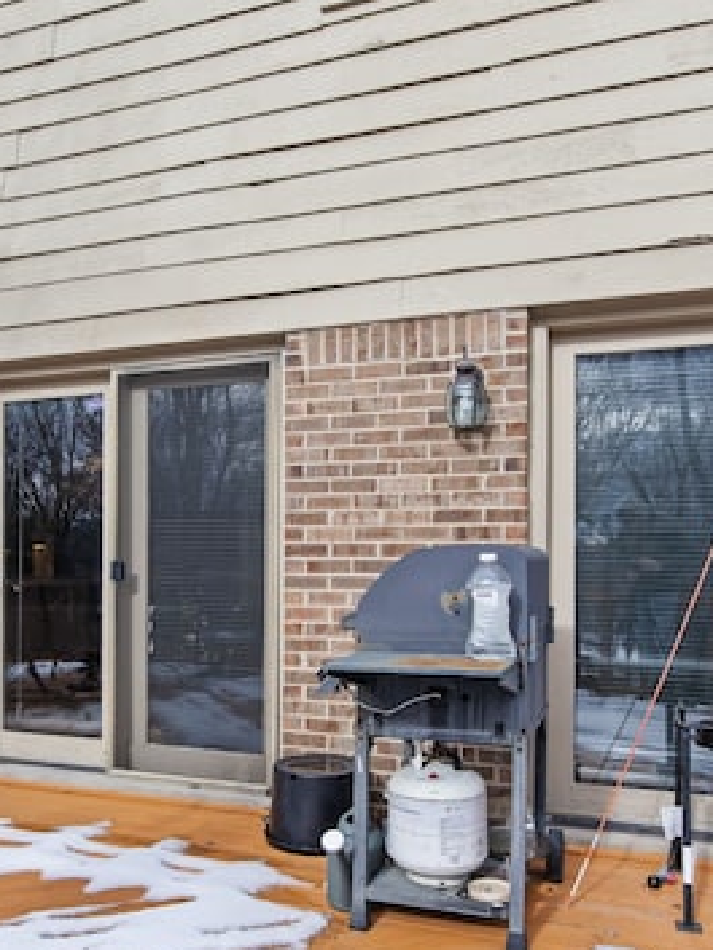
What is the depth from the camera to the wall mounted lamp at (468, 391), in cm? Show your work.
Edge pixels: (468, 357), (468, 434)
Real size across the view ≈ 28.9 cm
Apparent size = 434 − 357 = 77 px
Focal length ≈ 930 px
Distance = focal length × real size / apparent size = 930 × 28.9 / 77 = 349.1 cm
